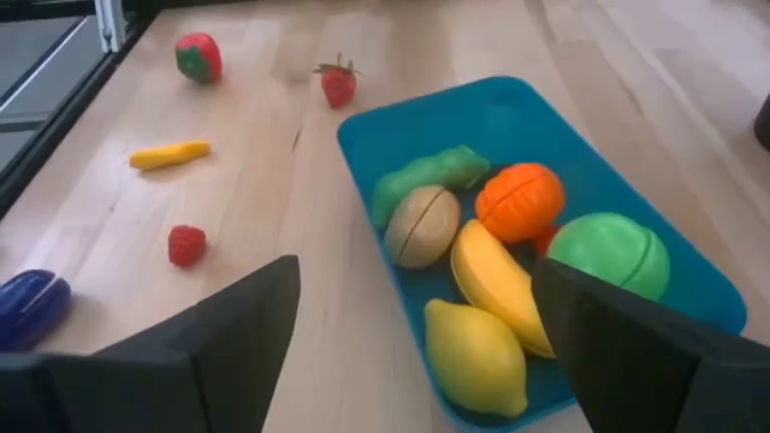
[request] Does a band rising from the image's bottom edge touch the shallow rectangular teal-blue plastic tupperware at pixel [490, 114] before it touches the potato at pixel [424, 224]?
[reply] no
[request] Suppose the picture is drawn on a screen starting at its bottom row. Which shows up first, the shallow rectangular teal-blue plastic tupperware at pixel [490, 114] or the curved yellow banana at pixel [493, 280]?
[reply] the curved yellow banana
